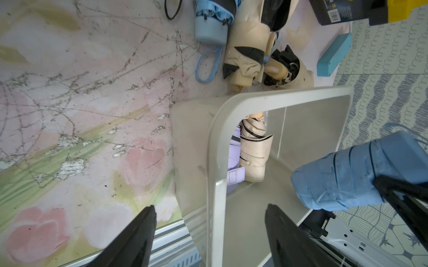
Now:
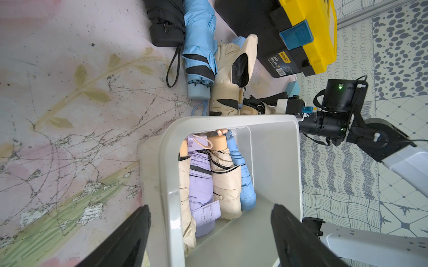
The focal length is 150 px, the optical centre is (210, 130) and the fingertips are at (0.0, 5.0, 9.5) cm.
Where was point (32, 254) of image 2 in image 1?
[7, 202]
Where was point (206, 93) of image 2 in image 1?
[222, 35]
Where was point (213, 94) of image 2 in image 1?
[232, 37]
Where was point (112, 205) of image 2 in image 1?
[96, 162]
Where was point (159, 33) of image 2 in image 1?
out of view
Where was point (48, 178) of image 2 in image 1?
[7, 126]
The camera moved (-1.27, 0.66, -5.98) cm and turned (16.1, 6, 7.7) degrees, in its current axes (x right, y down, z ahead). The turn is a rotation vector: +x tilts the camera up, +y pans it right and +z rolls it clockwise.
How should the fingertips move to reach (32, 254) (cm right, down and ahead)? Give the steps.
Same point in image 1: (7, 202)
Lens distortion: small
Without the rotation = (7, 202) rotated by (-16.1, -6, -7.7) degrees = (-95, 334)
Disparity in x = -95 - 32 = -127 px
Pixels from centre = -95 - 210 = -305 px
Depth = (focal length * move right - pixels from centre * move ahead) / disparity = (150 * (-1.27) - (-305) * (-5.98)) / (-127) = (-190.5 - 1823.9) / (-127) = -2014.4 / (-127) = 15.9 cm
Right of the camera ~ -18.9 cm
Down from the camera ~ 12.5 cm
Offset = (right, down, depth) - fingertips = (-18.9, 12.5, 15.9) - (0.0, 5.0, 9.5) = (-18.9, 7.5, 6.4) cm
Is that point where the fingertips would close? no
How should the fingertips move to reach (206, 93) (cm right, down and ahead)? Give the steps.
Same point in image 1: (222, 35)
Lens distortion: small
Without the rotation = (222, 35) rotated by (-16.1, -6, -7.7) degrees = (197, 86)
Disparity in x = 197 - 206 = -9 px, too small to triangulate
Depth by eye ~ 29.0 cm
Right of the camera ~ -0.8 cm
Down from the camera ~ -6.6 cm
Offset = (right, down, depth) - fingertips = (-0.8, -6.6, 29.0) - (0.0, 5.0, 9.5) = (-0.8, -11.6, 19.5) cm
Is that point where the fingertips would close? no
